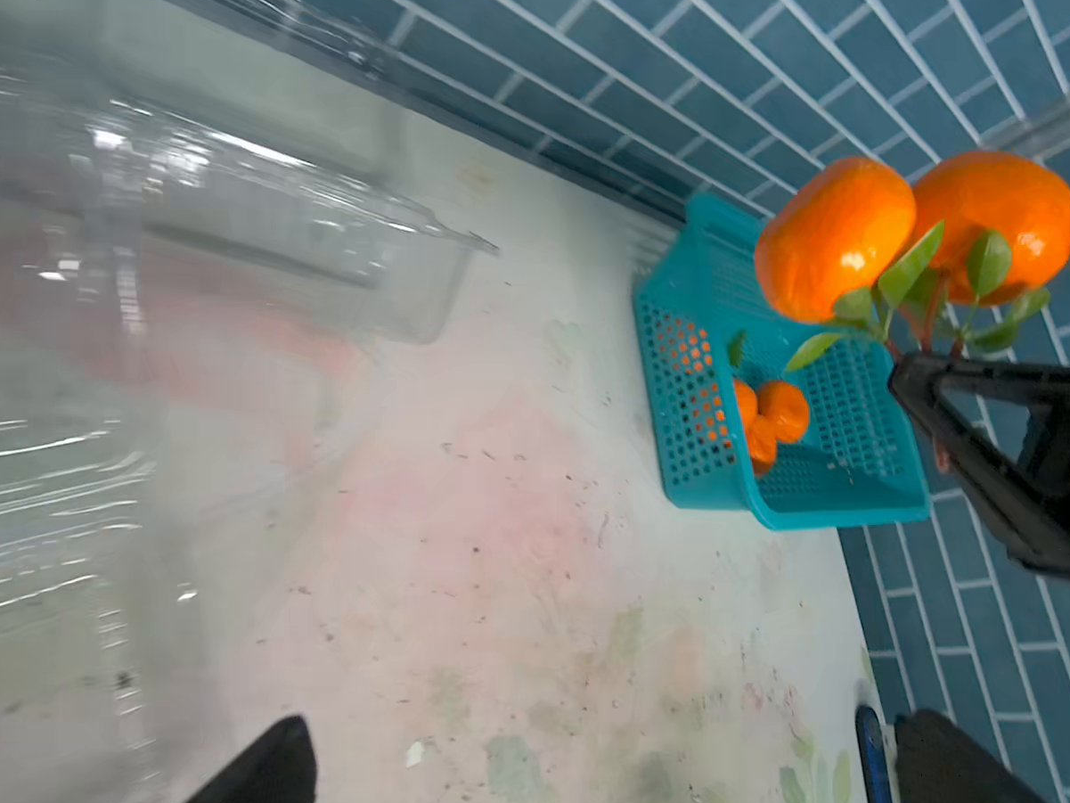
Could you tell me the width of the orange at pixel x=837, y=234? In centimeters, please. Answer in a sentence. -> The real-world width of the orange at pixel x=837, y=234 is close to 4.4 cm.
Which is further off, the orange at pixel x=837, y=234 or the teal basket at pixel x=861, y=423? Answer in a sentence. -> Of the orange at pixel x=837, y=234 and the teal basket at pixel x=861, y=423, the more remote from the camera is the teal basket.
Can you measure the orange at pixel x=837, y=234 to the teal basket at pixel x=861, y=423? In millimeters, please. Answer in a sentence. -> The distance from the orange at pixel x=837, y=234 to the teal basket at pixel x=861, y=423 is 523 mm.
